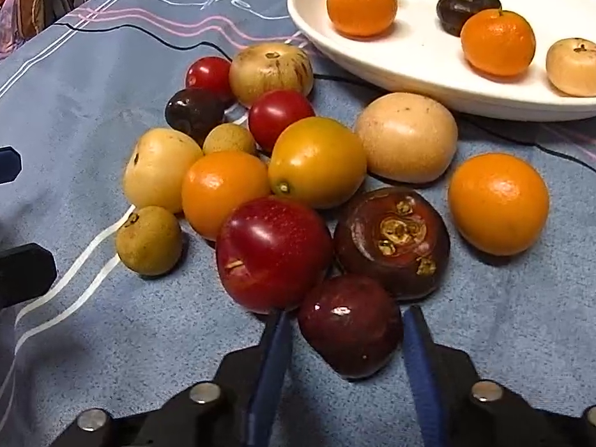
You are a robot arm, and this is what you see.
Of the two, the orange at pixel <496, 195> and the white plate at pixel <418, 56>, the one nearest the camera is the orange.
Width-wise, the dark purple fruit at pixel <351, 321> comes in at 3.1 centimetres.
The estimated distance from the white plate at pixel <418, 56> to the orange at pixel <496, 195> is 13.4 centimetres.
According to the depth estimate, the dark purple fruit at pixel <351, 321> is 10.9 centimetres from the camera.
